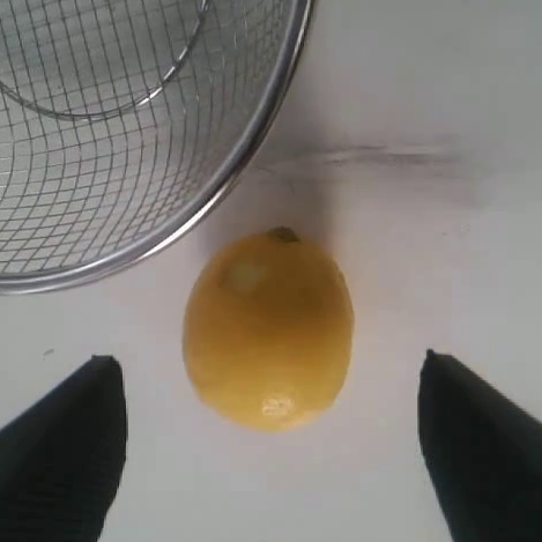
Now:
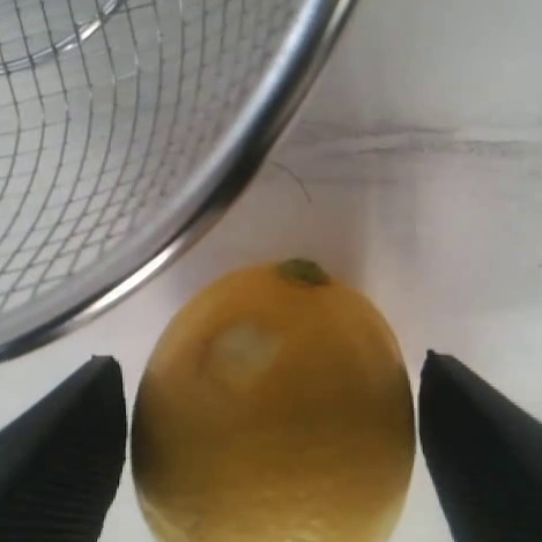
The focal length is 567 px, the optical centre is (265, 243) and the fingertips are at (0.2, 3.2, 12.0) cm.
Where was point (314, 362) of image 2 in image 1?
[285, 279]
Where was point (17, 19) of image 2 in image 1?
[112, 86]
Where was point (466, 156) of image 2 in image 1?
[392, 164]
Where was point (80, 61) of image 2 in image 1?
[149, 111]
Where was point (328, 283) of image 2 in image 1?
[298, 240]
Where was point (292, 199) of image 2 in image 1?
[283, 193]
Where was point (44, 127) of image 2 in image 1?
[128, 151]
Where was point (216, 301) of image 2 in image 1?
[232, 251]
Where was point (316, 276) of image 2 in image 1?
[290, 236]
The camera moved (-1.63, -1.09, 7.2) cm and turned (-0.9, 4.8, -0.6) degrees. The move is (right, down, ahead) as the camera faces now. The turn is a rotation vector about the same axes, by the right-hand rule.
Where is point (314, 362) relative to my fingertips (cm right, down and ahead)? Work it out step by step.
In image 1: (285, 279)
Lens distortion: small
Without the rotation = (285, 279) rotated by (0.9, -4.8, 0.6) degrees = (237, 270)
Shift in y = 270 - 362 = -92 px
Pixels from centre = 270 - 243 = 27 px
Depth = (focal length · move down - pixels from centre · move ahead) / shift = (567 · (-1.09) - 27 · 7.2) / (-92) = (-618.03 - 194.4) / (-92) = -812.43 / (-92) = 8.8 cm
Right of the camera = (x - centre x) · depth / focal length = (314 - 265) · 8.8 / 567 = 0.8 cm
Down from the camera = (y - centre y) · depth / focal length = (362 - 243) · 8.8 / 567 = 1.8 cm
Offset = (right, down, depth) - fingertips = (0.8, 1.8, 8.8) - (0.2, 3.2, 12.0) = (0.6, -1.4, -3.2) cm
Between the fingers? no
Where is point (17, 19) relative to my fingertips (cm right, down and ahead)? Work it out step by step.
In image 1: (112, 86)
Lens distortion: small
Without the rotation = (112, 86) rotated by (0.9, -4.8, 0.6) degrees = (61, 70)
Shift in y = 70 - 19 = 51 px
Pixels from centre = 70 - 243 = -173 px
Depth = (focal length · move down - pixels from centre · move ahead) / shift = (567 · (-1.09) - (-173) · 7.2) / 51 = (-618.03 - (-1245.6)) / 51 = 627.57 / 51 = 12.3 cm
Right of the camera ≈ -5.3 cm
Down from the camera ≈ -4.8 cm
Offset = (right, down, depth) - fingertips = (-5.3, -4.8, 12.3) - (0.2, 3.2, 12.0) = (-5.5, -8.0, 0.3) cm
Between the fingers? no
